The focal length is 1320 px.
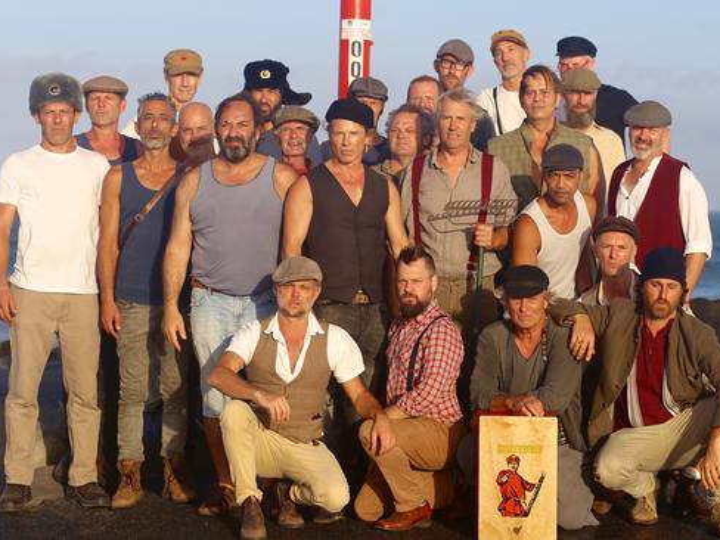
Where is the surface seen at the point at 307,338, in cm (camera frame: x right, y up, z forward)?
(-27, -35, 675)

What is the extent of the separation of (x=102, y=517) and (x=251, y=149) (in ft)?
6.85

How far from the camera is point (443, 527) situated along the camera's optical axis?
6.76 m

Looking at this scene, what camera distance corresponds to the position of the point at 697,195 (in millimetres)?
7272

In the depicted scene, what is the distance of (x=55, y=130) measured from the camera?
7147 mm

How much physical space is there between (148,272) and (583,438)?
8.30ft

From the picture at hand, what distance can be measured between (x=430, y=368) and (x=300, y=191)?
45.6 inches

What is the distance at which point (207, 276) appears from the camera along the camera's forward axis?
277 inches

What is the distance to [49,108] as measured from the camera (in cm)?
710

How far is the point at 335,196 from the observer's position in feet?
23.0

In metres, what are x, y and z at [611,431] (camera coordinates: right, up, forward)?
(1.33, -0.85, 6.93)

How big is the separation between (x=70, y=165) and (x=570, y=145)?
2779mm

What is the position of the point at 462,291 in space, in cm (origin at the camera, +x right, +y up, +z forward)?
(57, -12, 733)

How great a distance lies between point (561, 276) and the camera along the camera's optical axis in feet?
23.3

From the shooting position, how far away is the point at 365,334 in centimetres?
717

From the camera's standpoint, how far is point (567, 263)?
7.13m

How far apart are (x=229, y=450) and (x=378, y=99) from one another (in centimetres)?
287

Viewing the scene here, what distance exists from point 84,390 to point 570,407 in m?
2.64
